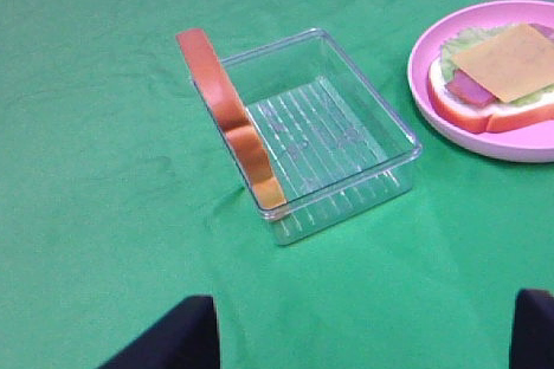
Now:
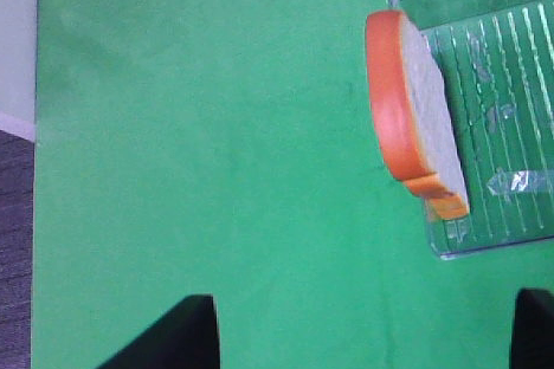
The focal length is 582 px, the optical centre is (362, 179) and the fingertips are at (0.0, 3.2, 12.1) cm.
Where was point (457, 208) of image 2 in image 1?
[276, 198]
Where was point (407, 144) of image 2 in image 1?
[229, 100]
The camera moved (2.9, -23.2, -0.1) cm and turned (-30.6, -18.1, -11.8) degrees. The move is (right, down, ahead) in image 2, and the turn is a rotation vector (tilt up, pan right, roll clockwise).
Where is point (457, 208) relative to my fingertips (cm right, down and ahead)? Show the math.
In image 1: (276, 198)
Lens distortion: small
Corrected for the turn = (276, 198) rotated by (30.6, 18.1, 11.8) degrees = (500, -142)
Disparity in y = -142 - 208 = -350 px
Pixels from centre = -142 - 179 = -321 px
Depth = (focal length * move down - pixels from centre * move ahead) / disparity = (582 * (-23.2) - (-321) * (-0.1)) / (-350) = (-13502.4 - 32.1) / (-350) = -13534.5 / (-350) = 38.7 cm
Right of the camera = (x - centre x) * depth / focal length = (457 - 362) * 38.7 / 582 = 6.3 cm
Down from the camera = (y - centre y) * depth / focal length = (208 - 179) * 38.7 / 582 = 1.9 cm
Offset = (right, down, depth) - fingertips = (6.3, 1.9, 38.7) - (0.0, 3.2, 12.1) = (6.3, -1.3, 26.6) cm
Between the fingers? no
